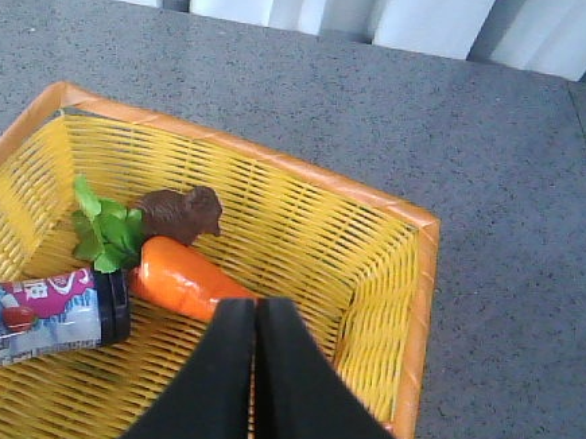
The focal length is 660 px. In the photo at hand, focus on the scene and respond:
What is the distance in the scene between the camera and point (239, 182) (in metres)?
0.46

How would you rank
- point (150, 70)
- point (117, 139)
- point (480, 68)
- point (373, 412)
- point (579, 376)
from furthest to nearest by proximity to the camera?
1. point (480, 68)
2. point (150, 70)
3. point (579, 376)
4. point (117, 139)
5. point (373, 412)

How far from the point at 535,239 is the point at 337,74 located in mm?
226

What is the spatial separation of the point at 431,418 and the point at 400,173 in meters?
0.21

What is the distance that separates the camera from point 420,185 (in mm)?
563

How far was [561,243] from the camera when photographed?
559 mm

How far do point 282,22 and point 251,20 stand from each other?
0.101ft

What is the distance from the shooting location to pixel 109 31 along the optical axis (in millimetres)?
587

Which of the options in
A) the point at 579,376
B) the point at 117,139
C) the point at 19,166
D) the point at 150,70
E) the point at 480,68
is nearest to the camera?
the point at 19,166

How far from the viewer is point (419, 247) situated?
1.464 ft

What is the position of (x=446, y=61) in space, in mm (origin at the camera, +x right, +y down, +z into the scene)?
(153, -158, 667)

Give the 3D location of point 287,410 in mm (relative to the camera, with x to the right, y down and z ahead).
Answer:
(-1, 22, 79)

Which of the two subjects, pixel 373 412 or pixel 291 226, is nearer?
pixel 373 412

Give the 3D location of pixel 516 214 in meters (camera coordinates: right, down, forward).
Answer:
(0.185, -0.004, 0.567)

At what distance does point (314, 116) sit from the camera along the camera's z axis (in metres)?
0.58

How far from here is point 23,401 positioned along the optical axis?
0.39 m

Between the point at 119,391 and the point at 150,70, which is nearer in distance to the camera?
the point at 119,391

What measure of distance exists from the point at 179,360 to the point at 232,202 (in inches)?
4.58

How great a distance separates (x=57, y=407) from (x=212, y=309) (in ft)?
0.35

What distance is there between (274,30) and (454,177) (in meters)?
0.22

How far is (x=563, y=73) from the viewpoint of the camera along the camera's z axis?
0.69m

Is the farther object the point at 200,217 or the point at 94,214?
the point at 200,217

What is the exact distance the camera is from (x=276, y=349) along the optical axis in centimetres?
9.3
